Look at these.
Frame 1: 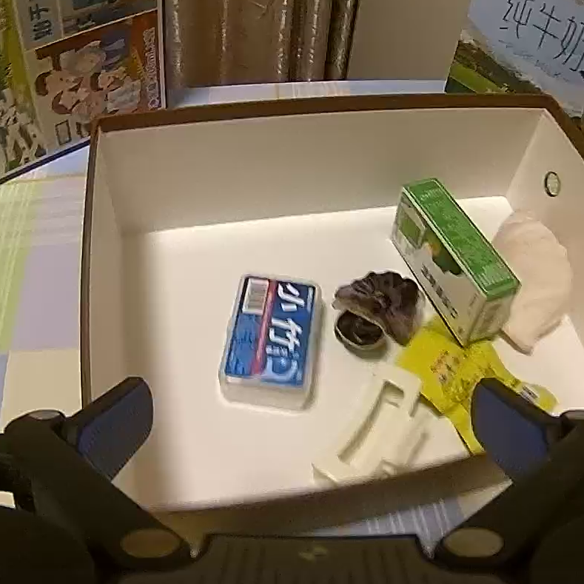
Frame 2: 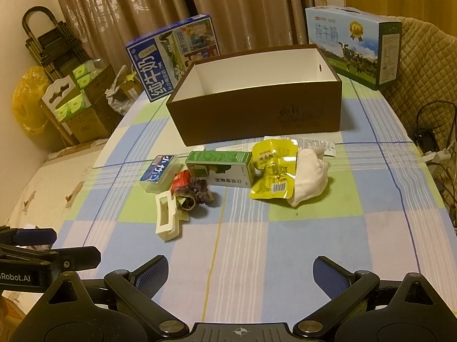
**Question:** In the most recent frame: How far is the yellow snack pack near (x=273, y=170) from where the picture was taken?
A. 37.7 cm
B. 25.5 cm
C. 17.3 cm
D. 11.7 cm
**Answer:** A

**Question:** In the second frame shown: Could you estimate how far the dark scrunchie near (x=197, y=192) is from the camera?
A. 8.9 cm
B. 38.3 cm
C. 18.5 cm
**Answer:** B

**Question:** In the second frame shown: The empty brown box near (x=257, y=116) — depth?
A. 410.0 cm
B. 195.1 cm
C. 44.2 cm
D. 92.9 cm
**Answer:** C

